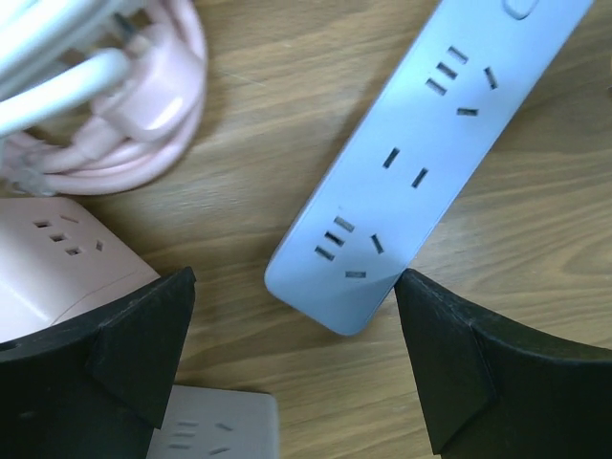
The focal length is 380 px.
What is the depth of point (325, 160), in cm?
15.7
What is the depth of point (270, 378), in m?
0.174
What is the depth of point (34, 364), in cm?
6.4
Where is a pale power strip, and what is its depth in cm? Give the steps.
Location: (481, 53)
Opposite edges: (373, 105), (470, 174)
Span in the image = √((470 − 373)² + (174 − 105)²) = 119 px
True span ≈ 4.2 cm
Depth = focal length × true span / span in the image = 380 × 4.2 / 119 = 13.4 cm
